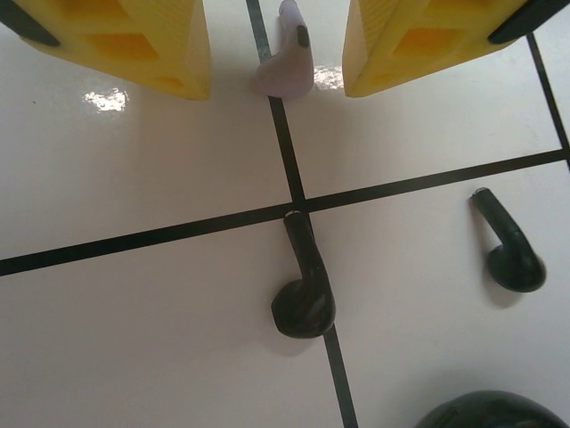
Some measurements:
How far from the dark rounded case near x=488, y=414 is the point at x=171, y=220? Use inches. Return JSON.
{"answer_in": 3.7}
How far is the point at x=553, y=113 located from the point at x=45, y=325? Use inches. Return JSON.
{"answer_in": 6.8}
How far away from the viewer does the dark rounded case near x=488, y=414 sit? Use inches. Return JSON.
{"answer_in": 3.4}
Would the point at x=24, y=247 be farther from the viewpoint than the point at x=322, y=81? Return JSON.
{"answer": false}
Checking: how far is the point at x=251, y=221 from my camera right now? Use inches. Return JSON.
{"answer_in": 3.9}
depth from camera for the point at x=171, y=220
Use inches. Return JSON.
{"answer_in": 3.7}
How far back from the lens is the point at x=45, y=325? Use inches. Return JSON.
{"answer_in": 3.4}
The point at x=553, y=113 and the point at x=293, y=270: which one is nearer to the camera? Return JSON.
{"answer": "point at x=293, y=270"}
